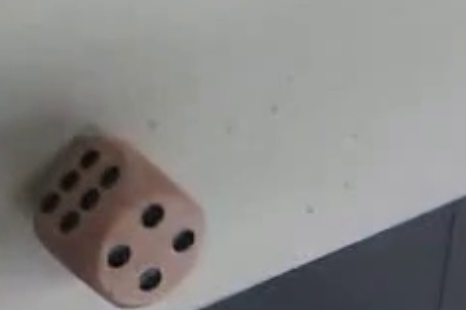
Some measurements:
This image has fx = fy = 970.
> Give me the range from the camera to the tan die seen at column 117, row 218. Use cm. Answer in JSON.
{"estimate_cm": 20.3}
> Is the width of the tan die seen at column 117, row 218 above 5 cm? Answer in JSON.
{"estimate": false}
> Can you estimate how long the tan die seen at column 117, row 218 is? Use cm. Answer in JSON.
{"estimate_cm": 4.0}
